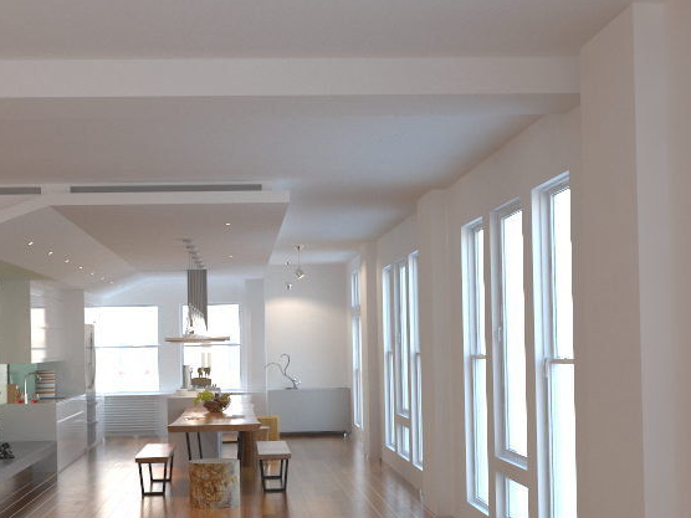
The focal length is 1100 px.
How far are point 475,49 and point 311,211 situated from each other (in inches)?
215

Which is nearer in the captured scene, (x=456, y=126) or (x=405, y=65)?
(x=405, y=65)

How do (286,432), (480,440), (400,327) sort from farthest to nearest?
(286,432) > (400,327) > (480,440)

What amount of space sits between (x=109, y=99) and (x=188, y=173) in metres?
2.78

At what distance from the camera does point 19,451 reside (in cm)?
1144

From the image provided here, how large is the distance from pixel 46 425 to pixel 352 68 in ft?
28.7

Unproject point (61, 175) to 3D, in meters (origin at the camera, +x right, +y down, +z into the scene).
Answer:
(-2.06, -0.60, 7.97)

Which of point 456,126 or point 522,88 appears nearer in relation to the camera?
point 522,88

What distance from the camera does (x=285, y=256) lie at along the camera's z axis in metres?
15.8

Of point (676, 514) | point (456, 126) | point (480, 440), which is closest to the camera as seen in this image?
point (676, 514)

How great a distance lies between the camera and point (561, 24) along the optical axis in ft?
15.8

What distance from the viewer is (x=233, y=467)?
385 inches

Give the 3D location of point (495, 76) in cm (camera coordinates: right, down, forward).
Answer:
(71, -86, 535)

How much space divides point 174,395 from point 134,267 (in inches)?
81.7

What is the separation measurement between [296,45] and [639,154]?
1.59m

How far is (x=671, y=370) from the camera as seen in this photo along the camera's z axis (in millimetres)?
4462

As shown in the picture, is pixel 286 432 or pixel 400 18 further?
pixel 286 432

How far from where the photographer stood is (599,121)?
4.96 meters

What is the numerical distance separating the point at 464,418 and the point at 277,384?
928 centimetres

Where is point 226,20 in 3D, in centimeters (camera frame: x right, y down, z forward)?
(-49, -98, 462)

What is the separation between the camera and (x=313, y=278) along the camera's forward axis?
699 inches

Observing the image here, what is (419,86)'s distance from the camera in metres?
5.31

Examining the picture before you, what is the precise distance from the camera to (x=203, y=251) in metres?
12.5
